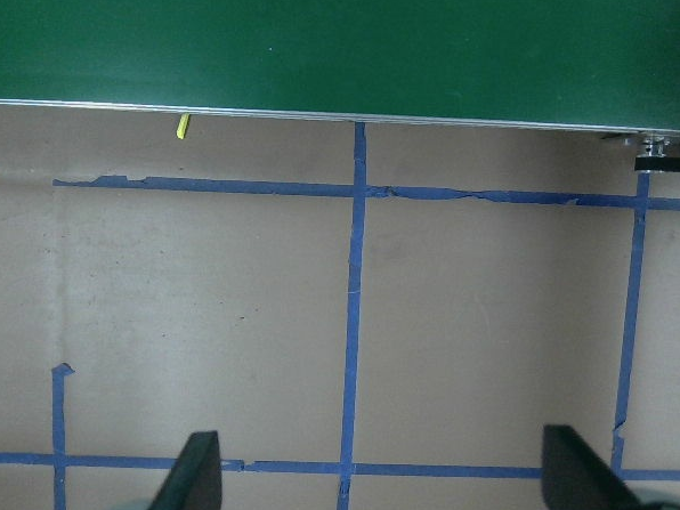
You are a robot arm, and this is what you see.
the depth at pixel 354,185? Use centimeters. 44.3
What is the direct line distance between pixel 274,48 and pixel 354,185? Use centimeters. 13.0
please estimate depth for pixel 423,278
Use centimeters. 45.3
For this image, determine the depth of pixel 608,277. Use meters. 0.457
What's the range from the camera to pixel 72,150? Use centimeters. 43.4
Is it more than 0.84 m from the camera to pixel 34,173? No
